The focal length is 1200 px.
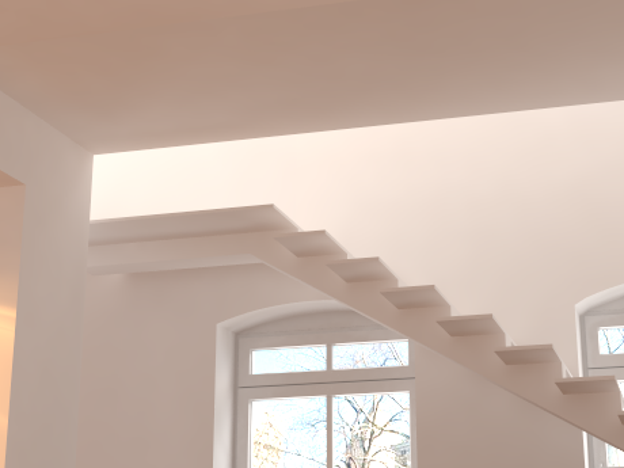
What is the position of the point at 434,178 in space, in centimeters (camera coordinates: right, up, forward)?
(78, 36, 764)

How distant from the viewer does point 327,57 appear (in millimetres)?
5662

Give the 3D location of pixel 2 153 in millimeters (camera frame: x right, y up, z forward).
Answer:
(-1530, 398, 6047)

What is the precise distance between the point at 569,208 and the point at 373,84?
1.95 m

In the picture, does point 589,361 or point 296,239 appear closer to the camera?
point 296,239

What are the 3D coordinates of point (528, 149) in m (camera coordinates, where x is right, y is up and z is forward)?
(1.36, 0.53, 7.51)

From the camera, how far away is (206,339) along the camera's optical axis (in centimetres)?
782

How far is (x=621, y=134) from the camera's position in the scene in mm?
7353

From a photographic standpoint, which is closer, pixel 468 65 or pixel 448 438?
pixel 468 65

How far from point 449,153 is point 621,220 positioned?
3.86 ft

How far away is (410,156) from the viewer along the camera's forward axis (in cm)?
773

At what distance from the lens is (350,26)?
17.5 feet

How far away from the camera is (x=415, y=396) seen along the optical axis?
24.0 ft

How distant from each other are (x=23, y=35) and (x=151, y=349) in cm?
369

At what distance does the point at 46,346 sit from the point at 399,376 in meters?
2.40

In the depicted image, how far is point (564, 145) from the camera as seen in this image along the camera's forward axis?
7.44 meters

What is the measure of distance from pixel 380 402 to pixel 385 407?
0.06m

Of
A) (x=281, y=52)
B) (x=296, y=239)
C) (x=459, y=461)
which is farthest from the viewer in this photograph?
(x=459, y=461)

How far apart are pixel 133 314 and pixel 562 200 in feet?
9.49

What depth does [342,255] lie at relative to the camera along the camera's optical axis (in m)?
6.97

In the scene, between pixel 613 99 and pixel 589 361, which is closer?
pixel 613 99

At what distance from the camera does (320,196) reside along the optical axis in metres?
7.85

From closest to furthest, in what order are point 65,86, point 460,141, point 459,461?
point 65,86 < point 459,461 < point 460,141
